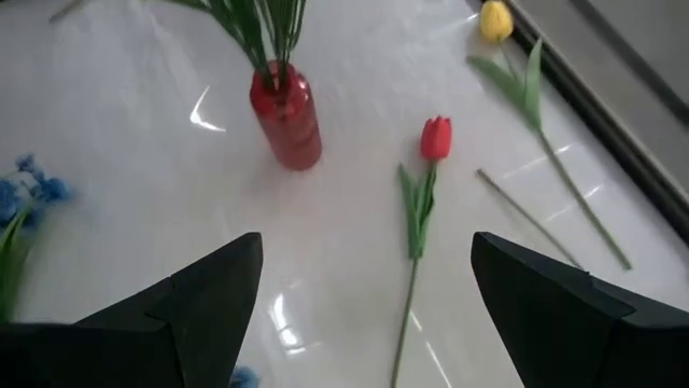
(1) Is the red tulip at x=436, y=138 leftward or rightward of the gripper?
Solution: right
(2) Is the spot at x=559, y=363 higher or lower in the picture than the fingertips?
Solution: lower
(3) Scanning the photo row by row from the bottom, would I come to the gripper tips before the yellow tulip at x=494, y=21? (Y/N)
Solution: Y
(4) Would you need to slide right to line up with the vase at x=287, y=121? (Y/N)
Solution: N
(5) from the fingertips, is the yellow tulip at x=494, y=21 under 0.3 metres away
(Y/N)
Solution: N
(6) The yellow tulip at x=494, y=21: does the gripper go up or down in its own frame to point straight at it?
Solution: up
